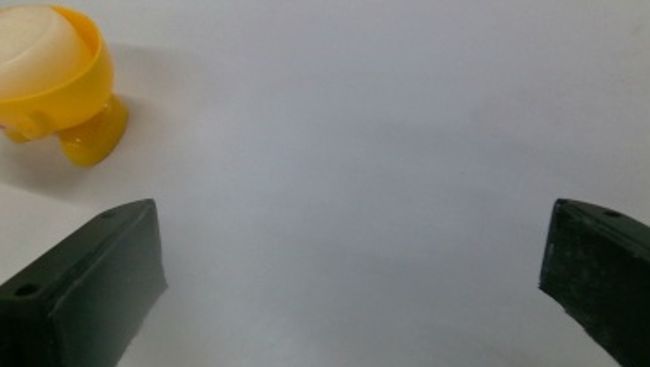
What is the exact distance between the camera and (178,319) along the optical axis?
158mm

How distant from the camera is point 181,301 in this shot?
6.37 inches

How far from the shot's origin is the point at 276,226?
176mm

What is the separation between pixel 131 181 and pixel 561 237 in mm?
196

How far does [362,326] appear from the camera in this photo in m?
0.146

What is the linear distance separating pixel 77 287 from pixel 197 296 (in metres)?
0.107

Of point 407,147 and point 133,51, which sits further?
point 133,51

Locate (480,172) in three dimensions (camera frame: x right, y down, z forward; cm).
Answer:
(7.0, -0.5, 17.7)

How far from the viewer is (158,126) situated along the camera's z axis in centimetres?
22.6

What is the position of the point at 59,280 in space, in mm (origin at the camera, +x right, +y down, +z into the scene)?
(-41, 15, 59)

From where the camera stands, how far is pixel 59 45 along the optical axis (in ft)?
0.608

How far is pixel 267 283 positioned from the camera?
6.35 inches

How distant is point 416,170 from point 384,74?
7.0cm

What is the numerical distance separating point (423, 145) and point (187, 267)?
124 mm

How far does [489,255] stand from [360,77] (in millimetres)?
121

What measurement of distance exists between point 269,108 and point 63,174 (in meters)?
0.124

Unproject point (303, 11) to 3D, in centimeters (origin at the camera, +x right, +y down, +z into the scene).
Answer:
(-1.5, -12.0, 27.1)

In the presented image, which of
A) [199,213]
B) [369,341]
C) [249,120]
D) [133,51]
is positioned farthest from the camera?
[133,51]

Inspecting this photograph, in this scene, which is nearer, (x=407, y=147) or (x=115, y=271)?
(x=115, y=271)

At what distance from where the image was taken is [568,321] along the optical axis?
13.7 centimetres

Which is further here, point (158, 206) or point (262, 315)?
point (158, 206)

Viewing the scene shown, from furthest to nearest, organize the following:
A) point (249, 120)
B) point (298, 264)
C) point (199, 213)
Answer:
point (249, 120) → point (199, 213) → point (298, 264)

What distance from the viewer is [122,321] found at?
7.4cm
